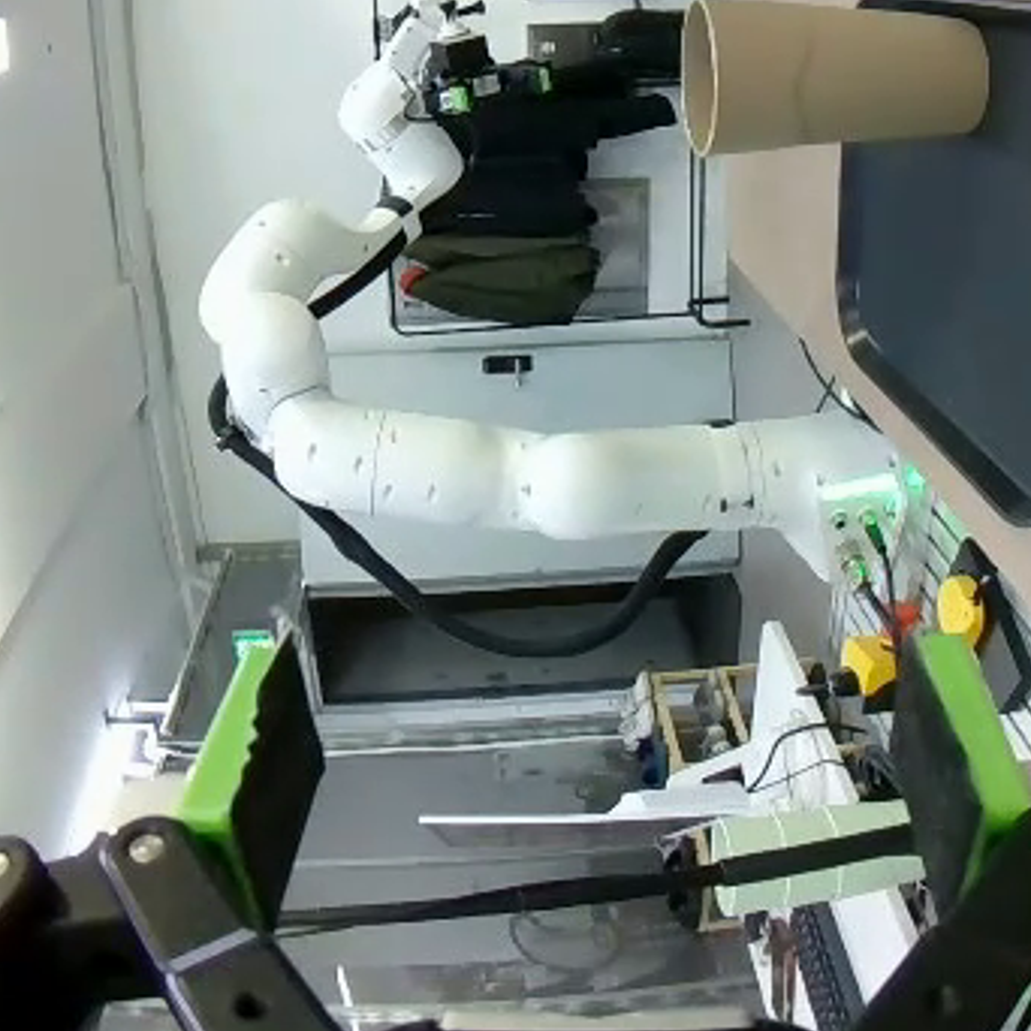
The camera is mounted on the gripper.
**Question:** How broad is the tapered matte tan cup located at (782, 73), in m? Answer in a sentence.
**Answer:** To fit around the tapered matte tan cup located at (782, 73), the fingers should spread 0.071 m.

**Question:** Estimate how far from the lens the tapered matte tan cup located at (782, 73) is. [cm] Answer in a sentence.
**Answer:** The camera sees the tapered matte tan cup located at (782, 73) at a depth of 53.2 cm.

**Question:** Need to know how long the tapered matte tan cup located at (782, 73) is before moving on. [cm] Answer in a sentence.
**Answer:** The estimate for the length of the tapered matte tan cup located at (782, 73) is 17.0 cm.

